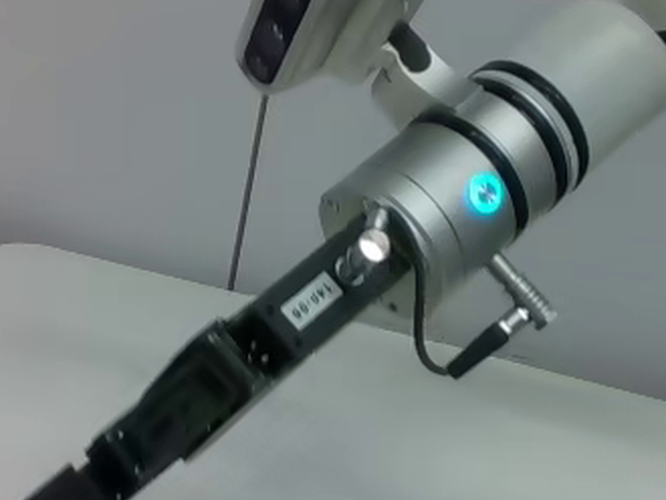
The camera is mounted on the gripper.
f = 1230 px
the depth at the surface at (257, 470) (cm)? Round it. 59
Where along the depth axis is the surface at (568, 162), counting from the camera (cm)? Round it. 47
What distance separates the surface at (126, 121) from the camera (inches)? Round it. 35
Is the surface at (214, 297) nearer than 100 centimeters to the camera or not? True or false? True
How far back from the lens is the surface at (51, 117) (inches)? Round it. 35
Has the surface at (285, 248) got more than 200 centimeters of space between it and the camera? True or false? False
